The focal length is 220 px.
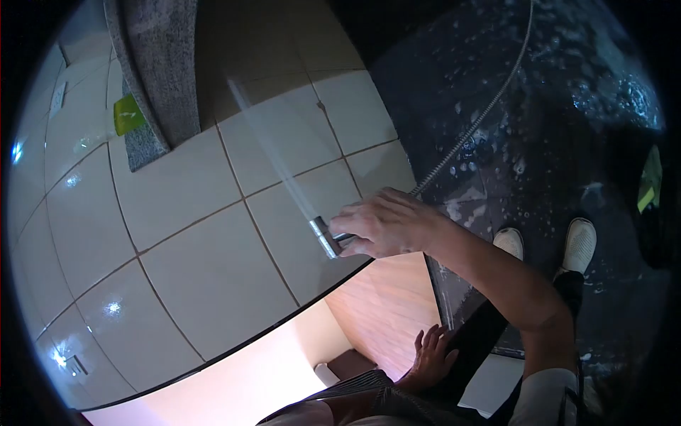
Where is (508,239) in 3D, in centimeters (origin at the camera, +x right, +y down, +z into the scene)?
(49.5, 7.3, 51.7)

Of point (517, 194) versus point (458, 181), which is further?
point (458, 181)

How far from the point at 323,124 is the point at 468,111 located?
42.3 cm

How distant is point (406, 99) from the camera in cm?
63.9

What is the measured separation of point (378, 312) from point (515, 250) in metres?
1.14

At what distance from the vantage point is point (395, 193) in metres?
0.26

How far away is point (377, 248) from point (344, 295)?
1653mm

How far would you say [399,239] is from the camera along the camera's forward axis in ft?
0.76

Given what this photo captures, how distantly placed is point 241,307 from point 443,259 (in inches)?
19.91

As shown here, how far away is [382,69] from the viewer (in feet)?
2.12

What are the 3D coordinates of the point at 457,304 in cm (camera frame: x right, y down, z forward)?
(54.1, 42.2, 87.4)

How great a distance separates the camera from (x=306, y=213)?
0.27m

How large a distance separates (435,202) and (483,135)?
305 mm

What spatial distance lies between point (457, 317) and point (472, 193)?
0.66m

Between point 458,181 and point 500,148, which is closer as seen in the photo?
point 500,148

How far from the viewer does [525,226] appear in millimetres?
483

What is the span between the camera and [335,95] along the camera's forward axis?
61.0 cm

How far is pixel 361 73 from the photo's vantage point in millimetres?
674

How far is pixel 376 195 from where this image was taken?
10.06 inches

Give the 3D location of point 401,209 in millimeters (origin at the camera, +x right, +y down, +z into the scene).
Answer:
(65, -5, 241)
